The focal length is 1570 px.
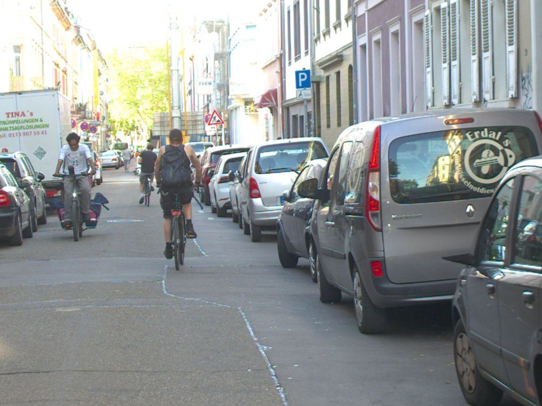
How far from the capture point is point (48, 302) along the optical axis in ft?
51.5

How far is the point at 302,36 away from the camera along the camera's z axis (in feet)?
199

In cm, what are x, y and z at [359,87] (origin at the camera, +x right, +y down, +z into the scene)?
(242, -315, 4318)

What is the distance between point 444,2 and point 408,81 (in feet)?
15.7

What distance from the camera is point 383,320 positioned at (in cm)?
1263

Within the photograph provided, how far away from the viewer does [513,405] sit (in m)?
9.33

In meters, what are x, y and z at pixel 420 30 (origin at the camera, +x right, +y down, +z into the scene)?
(3.09, -3.55, 32.52)

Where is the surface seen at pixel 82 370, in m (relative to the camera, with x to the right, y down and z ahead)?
(-1.31, 1.15, 10.92)

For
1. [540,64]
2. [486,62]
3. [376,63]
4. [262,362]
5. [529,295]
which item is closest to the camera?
[529,295]

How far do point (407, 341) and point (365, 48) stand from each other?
29815 millimetres

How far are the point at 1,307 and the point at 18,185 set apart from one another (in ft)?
34.3

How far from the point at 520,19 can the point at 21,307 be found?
38.1 ft

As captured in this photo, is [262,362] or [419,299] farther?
[419,299]

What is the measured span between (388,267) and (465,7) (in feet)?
53.0

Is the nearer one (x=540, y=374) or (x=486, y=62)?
(x=540, y=374)

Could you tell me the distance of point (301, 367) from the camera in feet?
36.5

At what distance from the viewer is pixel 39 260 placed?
2173 cm

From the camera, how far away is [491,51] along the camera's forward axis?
83.3 ft

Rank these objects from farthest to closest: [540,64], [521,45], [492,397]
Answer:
[521,45], [540,64], [492,397]

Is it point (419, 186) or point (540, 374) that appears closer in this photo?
point (540, 374)

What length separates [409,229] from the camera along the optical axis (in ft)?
40.7

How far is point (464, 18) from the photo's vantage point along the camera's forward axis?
27.9 m

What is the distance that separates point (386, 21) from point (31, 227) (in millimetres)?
14155
